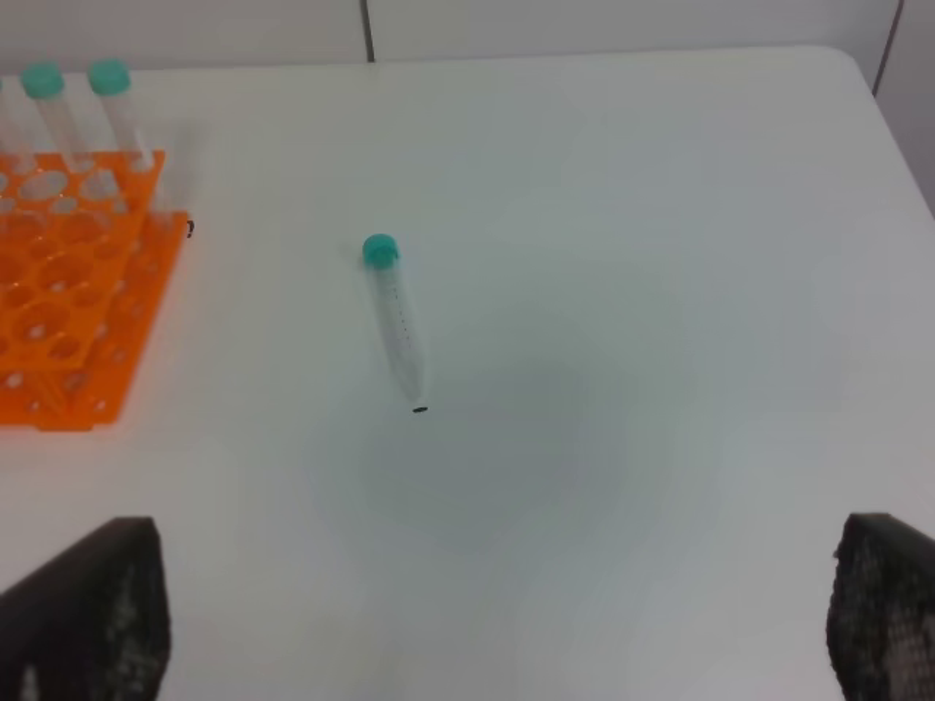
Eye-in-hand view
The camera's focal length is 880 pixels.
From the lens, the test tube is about 19.7in away.
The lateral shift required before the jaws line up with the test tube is 1.7in left.
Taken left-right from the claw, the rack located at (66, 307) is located 8.1in left.
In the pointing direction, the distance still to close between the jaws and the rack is 13.0in.
